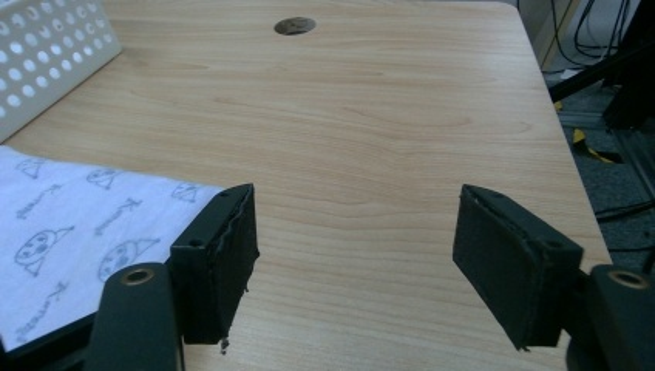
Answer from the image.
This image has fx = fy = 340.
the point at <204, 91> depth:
31 cm
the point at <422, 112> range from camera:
26 cm
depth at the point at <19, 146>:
27 cm
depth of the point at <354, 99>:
28 cm
